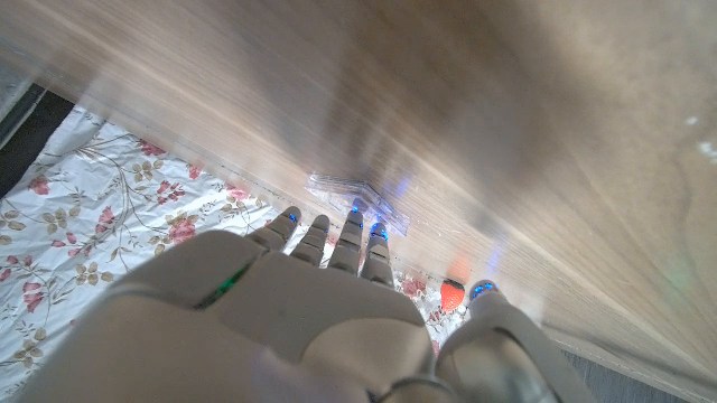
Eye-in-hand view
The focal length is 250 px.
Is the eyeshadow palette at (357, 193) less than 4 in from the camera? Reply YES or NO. NO.
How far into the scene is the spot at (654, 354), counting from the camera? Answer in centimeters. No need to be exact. 27 cm.
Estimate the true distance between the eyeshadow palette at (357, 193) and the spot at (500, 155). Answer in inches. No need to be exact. 4 in.
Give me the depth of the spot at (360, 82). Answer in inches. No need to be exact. 3 in.
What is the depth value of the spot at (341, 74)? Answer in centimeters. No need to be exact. 9 cm.
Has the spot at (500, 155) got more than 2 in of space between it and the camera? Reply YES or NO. YES.
